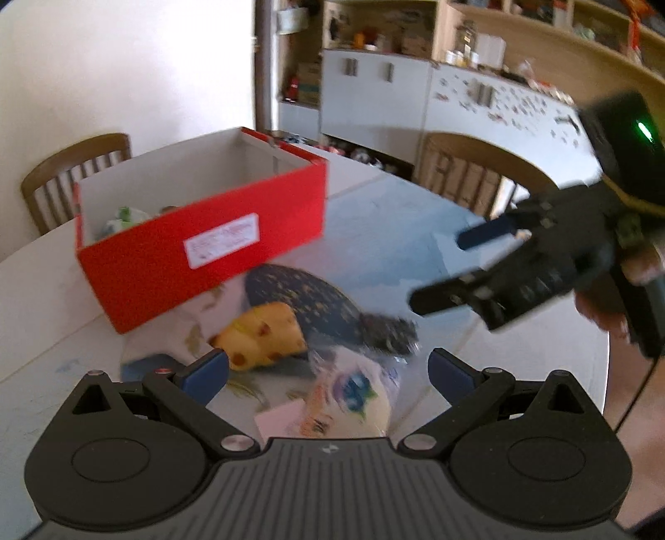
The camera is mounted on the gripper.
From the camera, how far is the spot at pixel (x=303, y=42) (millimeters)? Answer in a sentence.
From the lens, the spot at pixel (x=303, y=42) is about 2410 millimeters away.
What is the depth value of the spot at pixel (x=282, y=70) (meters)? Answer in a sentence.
From the viewpoint of this photo, the spot at pixel (x=282, y=70) is 2.622 meters away.
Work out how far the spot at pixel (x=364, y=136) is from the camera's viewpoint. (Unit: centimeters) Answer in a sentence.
The camera sees the spot at pixel (x=364, y=136) at a depth of 238.1 centimeters.
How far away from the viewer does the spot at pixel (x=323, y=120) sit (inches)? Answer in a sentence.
The estimated depth of the spot at pixel (x=323, y=120) from the camera is 101.4 inches.
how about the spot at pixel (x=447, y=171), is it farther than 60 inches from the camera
nope
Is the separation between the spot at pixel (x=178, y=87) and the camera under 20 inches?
nope
